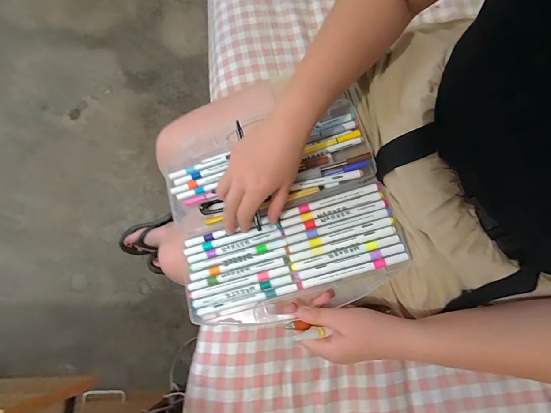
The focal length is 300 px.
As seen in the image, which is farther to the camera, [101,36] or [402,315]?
[101,36]

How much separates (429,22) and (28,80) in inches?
53.25

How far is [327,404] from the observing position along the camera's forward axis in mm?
409

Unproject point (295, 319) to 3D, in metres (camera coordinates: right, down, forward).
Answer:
(0.023, 0.135, 0.352)

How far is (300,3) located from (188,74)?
2.038 feet

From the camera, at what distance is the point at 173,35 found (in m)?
1.087

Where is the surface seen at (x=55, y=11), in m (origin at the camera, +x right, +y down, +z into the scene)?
(-0.858, -0.762, 1.156)

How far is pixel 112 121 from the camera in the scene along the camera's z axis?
102.1 cm

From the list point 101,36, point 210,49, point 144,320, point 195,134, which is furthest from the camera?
point 101,36

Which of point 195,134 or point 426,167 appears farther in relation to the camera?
point 195,134

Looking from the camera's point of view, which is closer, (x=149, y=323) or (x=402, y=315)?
(x=402, y=315)

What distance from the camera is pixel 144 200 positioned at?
37.77 inches

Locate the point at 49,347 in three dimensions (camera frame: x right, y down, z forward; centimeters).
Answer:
(-62.2, 39.0, 81.3)

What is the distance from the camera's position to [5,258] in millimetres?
868

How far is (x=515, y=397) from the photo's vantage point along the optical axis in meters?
0.404

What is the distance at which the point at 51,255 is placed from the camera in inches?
34.40

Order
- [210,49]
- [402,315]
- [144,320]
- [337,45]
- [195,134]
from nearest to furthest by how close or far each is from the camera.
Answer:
1. [337,45]
2. [402,315]
3. [195,134]
4. [210,49]
5. [144,320]

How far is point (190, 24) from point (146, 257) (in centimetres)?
86.5

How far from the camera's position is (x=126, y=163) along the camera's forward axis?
0.988 meters

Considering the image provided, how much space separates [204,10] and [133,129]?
52.7cm

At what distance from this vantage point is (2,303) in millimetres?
862

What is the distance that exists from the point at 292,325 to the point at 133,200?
0.795m

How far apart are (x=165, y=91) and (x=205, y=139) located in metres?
0.763
